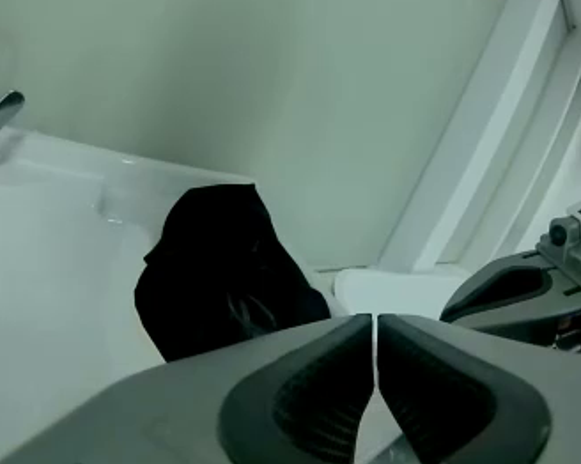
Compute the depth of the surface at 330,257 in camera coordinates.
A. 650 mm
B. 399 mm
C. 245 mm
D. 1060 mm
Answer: D. 1060 mm
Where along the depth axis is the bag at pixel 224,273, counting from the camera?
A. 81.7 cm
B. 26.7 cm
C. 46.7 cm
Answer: B. 26.7 cm
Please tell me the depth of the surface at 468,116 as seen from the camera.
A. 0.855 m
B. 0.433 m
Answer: A. 0.855 m
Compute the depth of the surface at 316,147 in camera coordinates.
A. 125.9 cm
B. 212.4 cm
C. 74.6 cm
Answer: C. 74.6 cm
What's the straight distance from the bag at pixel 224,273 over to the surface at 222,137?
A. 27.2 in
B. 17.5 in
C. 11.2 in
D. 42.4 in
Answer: B. 17.5 in
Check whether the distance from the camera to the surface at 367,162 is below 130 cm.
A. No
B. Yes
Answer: B. Yes
